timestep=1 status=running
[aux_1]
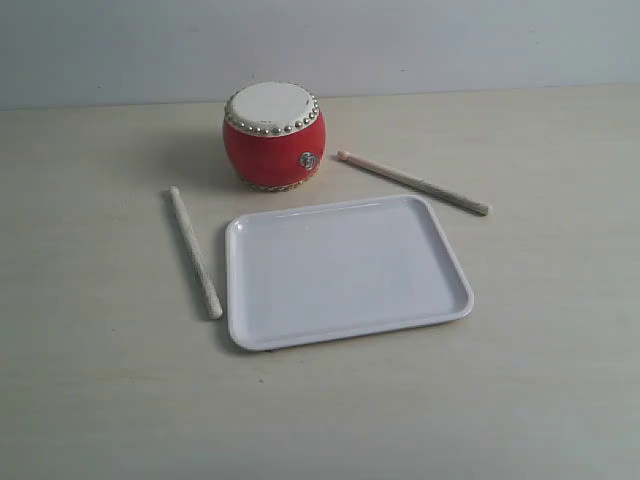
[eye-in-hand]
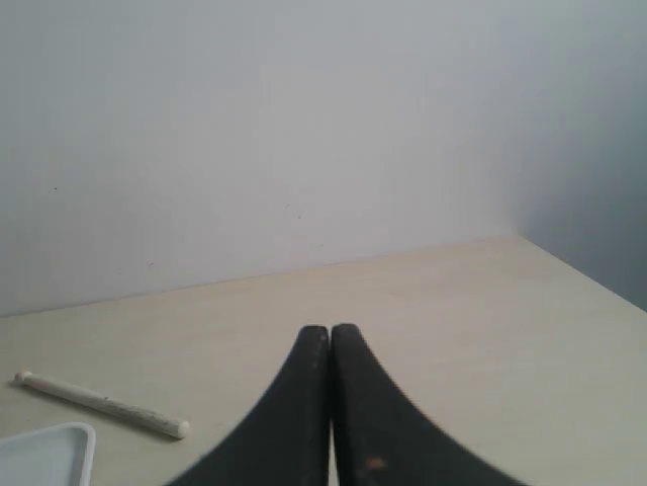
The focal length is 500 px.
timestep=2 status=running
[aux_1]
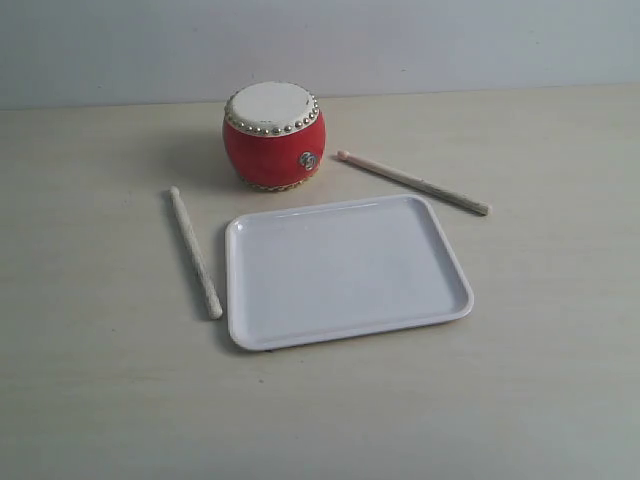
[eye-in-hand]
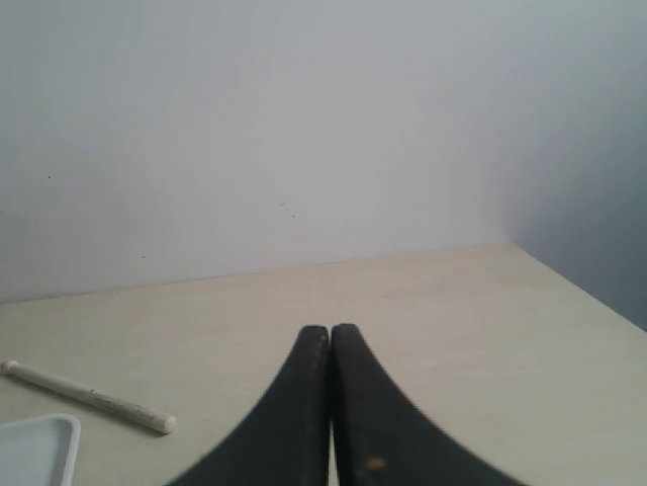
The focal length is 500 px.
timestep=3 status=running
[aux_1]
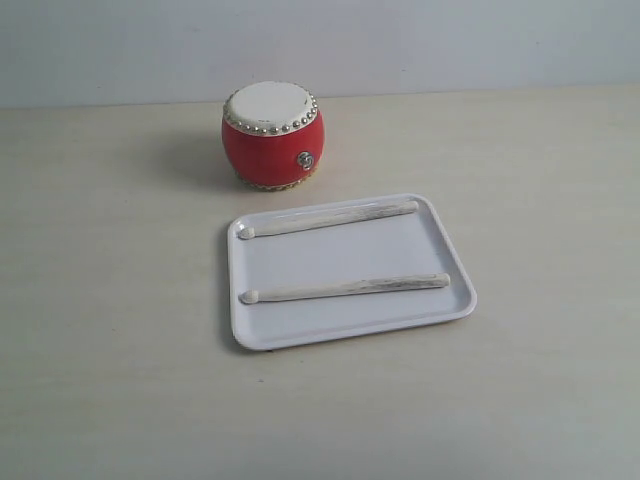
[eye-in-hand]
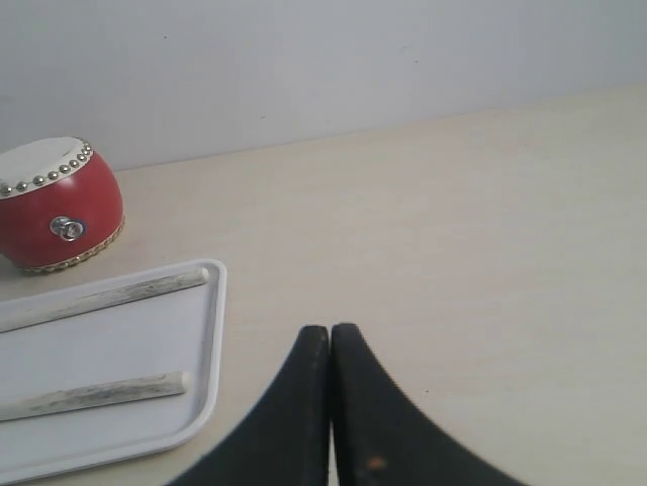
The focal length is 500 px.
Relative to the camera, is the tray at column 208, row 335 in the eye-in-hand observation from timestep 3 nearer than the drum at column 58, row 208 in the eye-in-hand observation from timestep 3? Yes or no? Yes
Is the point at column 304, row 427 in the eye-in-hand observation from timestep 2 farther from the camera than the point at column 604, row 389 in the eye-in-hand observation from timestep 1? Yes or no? No
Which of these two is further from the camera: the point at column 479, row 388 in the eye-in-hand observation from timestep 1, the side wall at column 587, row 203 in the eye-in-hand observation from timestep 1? The side wall at column 587, row 203 in the eye-in-hand observation from timestep 1
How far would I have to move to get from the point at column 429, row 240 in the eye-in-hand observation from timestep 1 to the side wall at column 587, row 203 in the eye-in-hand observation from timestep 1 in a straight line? Around 23.9 cm
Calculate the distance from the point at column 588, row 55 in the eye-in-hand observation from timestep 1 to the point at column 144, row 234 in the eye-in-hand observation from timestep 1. Around 61.7 cm
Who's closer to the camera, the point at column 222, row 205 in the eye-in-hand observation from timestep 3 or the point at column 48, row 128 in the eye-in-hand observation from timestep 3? The point at column 222, row 205 in the eye-in-hand observation from timestep 3
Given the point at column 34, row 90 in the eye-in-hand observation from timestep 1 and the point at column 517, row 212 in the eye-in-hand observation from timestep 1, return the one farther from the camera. The point at column 517, row 212 in the eye-in-hand observation from timestep 1
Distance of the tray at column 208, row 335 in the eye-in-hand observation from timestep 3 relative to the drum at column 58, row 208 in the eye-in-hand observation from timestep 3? Around 21.1 cm
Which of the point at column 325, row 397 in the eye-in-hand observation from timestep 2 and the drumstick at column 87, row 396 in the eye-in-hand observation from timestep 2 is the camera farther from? The drumstick at column 87, row 396 in the eye-in-hand observation from timestep 2
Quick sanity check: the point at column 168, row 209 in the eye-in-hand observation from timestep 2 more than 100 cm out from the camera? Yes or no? No
